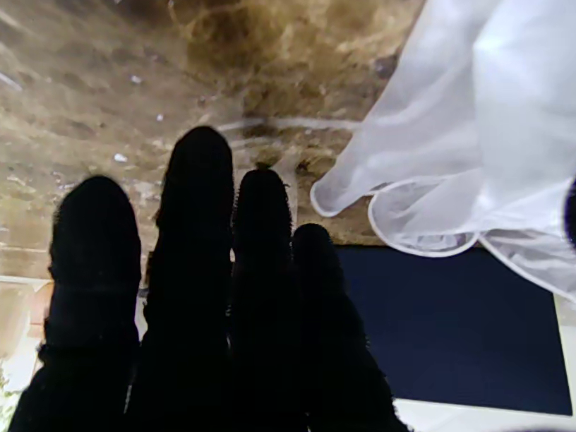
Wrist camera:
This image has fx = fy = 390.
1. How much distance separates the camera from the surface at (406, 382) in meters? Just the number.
0.186
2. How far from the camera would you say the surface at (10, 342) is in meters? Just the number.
0.488
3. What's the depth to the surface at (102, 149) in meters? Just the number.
0.130
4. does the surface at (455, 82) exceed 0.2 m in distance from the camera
No
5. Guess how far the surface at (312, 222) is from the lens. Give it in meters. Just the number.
0.183
